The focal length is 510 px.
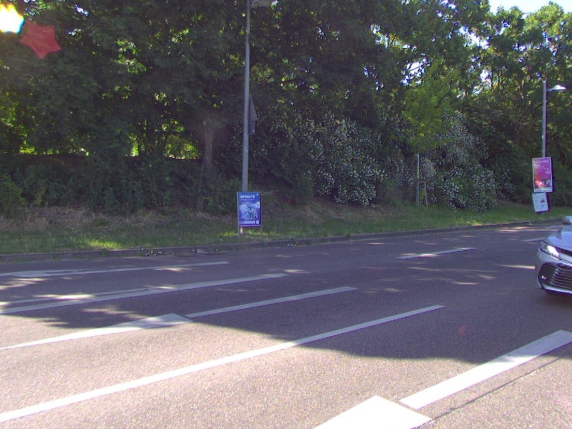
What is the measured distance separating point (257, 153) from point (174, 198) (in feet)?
14.6

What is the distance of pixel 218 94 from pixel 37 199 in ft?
18.4

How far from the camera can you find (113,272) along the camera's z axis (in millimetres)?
8700

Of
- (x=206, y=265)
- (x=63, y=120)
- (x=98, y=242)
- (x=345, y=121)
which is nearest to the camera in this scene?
(x=206, y=265)

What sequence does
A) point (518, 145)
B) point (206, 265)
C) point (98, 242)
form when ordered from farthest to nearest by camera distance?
point (518, 145) > point (98, 242) > point (206, 265)

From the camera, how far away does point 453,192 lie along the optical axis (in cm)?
2344

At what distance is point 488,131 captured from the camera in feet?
97.1

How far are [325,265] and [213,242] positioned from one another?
351cm

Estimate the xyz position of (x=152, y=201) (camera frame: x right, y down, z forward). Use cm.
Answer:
(-400, -37, 1515)

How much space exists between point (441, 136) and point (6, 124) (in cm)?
1705

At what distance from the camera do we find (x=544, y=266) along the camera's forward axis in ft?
23.5

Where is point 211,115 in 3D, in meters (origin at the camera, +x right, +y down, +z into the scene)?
(-2.19, -2.80, 14.83)

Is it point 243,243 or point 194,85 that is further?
point 194,85

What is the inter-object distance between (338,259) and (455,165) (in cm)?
1857

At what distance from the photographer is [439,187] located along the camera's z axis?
2379cm

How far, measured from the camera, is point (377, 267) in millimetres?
9749

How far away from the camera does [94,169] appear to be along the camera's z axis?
548 inches

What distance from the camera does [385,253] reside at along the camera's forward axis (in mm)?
11627

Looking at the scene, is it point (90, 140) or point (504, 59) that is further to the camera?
point (504, 59)

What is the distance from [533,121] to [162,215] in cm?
2648

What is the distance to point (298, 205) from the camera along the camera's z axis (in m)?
18.5

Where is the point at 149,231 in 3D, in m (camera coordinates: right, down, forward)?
(-3.57, 0.42, 13.32)

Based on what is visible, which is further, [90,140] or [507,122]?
[507,122]
